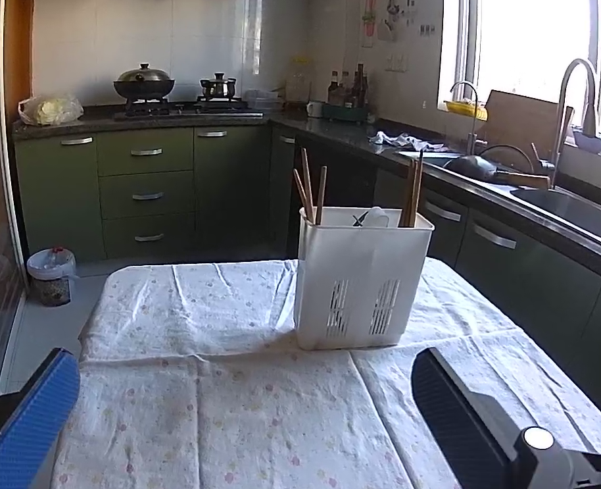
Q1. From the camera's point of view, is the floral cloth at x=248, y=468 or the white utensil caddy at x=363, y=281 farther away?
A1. white utensil caddy

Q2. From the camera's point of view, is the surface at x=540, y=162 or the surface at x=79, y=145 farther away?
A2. surface at x=79, y=145

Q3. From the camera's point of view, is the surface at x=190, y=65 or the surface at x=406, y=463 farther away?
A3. surface at x=190, y=65

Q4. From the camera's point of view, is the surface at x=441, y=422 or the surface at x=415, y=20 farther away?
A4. surface at x=415, y=20

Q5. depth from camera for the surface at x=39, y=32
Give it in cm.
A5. 172.4

